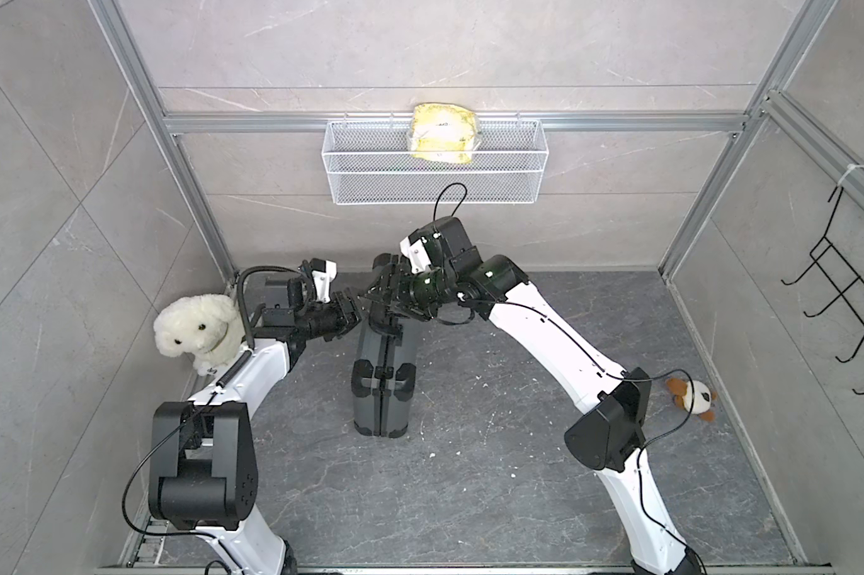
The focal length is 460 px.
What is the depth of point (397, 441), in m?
0.929
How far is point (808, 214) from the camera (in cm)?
83.1
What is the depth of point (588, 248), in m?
1.215
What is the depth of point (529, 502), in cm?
85.5
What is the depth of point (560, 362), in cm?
57.7
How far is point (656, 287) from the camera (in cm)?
120.2
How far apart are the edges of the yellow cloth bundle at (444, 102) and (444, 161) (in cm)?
10.6
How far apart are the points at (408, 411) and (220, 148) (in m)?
0.698
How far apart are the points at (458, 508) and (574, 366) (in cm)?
42.4
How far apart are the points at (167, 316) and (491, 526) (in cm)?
72.8
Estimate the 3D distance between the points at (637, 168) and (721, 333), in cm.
43.5
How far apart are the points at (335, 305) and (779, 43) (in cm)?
93.7
